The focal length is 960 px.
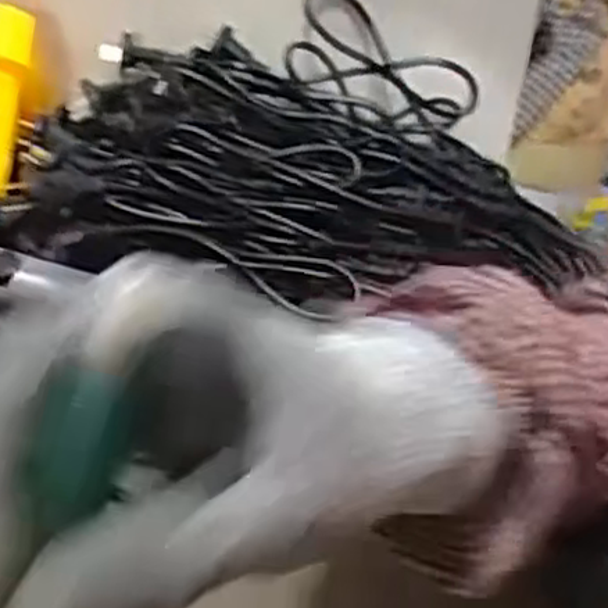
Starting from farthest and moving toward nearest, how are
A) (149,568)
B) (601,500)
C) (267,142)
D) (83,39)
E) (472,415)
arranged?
(83,39) > (267,142) > (601,500) > (472,415) > (149,568)

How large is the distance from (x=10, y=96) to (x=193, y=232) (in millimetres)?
171

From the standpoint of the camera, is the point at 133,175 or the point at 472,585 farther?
the point at 133,175

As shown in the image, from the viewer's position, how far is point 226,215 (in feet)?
1.948

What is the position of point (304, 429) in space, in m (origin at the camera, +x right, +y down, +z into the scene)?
(0.000, 0.027, 0.205)

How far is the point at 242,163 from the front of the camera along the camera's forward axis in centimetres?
63.5

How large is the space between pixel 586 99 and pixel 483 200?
60.7cm

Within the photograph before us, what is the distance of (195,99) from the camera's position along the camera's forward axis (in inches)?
26.08

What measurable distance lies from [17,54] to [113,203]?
0.176 metres

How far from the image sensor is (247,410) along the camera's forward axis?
0.642ft

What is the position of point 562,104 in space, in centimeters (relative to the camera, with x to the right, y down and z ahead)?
(31.3, -24.1, 117.7)

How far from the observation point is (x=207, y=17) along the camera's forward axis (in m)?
1.126

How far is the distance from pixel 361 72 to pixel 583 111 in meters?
0.604

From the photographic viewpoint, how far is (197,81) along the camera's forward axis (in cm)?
66.6

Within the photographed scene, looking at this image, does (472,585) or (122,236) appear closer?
(472,585)

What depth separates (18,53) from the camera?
2.218 ft

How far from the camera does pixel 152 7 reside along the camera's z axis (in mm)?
1124

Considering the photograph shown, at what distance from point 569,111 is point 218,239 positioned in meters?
0.746

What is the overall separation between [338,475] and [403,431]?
3.3 centimetres

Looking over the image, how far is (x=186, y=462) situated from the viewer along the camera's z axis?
0.188 metres

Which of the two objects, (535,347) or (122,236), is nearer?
(535,347)

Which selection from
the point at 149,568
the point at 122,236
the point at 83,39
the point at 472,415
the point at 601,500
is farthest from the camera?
the point at 83,39

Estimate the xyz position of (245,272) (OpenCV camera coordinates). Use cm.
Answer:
(-3.5, -1.9, 56.9)
